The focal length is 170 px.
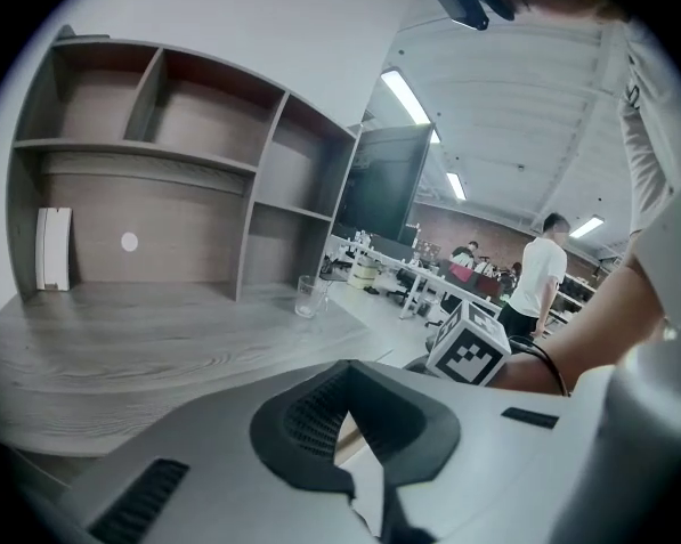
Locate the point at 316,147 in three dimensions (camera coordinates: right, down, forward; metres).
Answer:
(-0.085, -0.435, 0.522)

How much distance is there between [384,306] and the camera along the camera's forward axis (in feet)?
9.215

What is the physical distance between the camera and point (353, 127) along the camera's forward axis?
47.7 centimetres

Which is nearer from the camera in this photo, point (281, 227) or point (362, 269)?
point (281, 227)

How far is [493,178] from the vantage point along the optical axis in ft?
7.818

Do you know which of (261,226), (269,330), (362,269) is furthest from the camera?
(362,269)

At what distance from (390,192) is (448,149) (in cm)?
270.0

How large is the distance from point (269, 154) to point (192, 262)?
39.8 centimetres

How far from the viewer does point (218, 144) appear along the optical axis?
1.113ft

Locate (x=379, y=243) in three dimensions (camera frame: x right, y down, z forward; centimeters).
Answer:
(64.0, -47.4, 277.0)

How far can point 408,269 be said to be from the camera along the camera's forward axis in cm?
236.7

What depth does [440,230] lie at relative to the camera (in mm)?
4320

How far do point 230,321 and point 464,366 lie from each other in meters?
0.437

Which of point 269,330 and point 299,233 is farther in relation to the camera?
point 299,233

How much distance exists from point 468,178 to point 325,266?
3772 millimetres

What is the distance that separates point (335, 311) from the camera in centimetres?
55.3

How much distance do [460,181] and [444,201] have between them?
174.4 centimetres

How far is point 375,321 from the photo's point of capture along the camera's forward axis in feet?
7.317

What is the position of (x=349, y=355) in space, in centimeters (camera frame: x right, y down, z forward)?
(2.1, 19.3, 37.2)

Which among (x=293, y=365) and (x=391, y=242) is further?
(x=391, y=242)

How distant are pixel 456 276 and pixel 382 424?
89.69 inches

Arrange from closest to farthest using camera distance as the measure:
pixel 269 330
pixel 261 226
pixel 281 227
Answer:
pixel 269 330
pixel 261 226
pixel 281 227

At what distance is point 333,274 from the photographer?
1.350m
